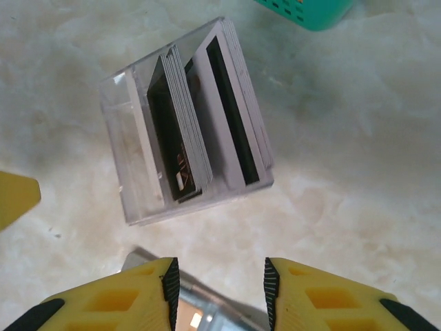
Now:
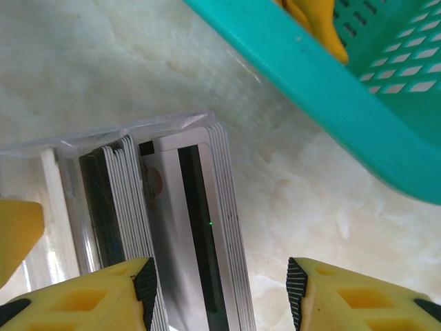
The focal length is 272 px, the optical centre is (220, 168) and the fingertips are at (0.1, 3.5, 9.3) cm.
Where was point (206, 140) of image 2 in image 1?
[221, 30]
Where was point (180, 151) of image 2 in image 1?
[208, 49]
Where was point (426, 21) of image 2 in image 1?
out of view
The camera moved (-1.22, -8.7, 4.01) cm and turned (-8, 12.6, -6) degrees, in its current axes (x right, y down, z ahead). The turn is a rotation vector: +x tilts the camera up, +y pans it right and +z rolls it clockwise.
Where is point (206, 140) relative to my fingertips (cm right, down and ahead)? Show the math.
In image 1: (221, 30)
Lens distortion: small
Corrected for the turn = (221, 30) rotated by (8, -12.6, 6) degrees = (176, -27)
Shift in y = -27 - 140 = -167 px
Pixels from centre = -27 - 168 = -195 px
Depth = (focal length × move down - pixels from centre × move ahead) / shift = (272 × (-8.7) - (-195) × 4.01) / (-167) = (-2366.4 - (-781.95)) / (-167) = -1584.45 / (-167) = 9.5 cm
Right of the camera = (x - centre x) × depth / focal length = (206 - 220) × 9.5 / 272 = -0.5 cm
Down from the camera = (y - centre y) × depth / focal length = (140 - 168) × 9.5 / 272 = -1.0 cm
From the fingertips = (right, down, depth) - fingertips = (-0.5, -1.0, 9.5) - (0.1, 3.5, 9.3) = (-0.6, -4.5, 0.2) cm
Between the fingers? no
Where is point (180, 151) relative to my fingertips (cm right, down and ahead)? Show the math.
In image 1: (208, 49)
Lens distortion: small
Corrected for the turn = (208, 49) rotated by (8, -12.6, 6) degrees = (159, -8)
Shift in y = -8 - 151 = -159 px
Pixels from centre = -8 - 168 = -176 px
Depth = (focal length × move down - pixels from centre × move ahead) / shift = (272 × (-8.7) - (-176) × 4.01) / (-159) = (-2366.4 - (-705.76)) / (-159) = -1660.64 / (-159) = 10.4 cm
Right of the camera = (x - centre x) × depth / focal length = (180 - 220) × 10.4 / 272 = -1.5 cm
Down from the camera = (y - centre y) × depth / focal length = (151 - 168) × 10.4 / 272 = -0.7 cm
From the fingertips = (right, down, depth) - fingertips = (-1.5, -0.7, 10.4) - (0.1, 3.5, 9.3) = (-1.6, -4.2, 1.1) cm
Between the fingers? no
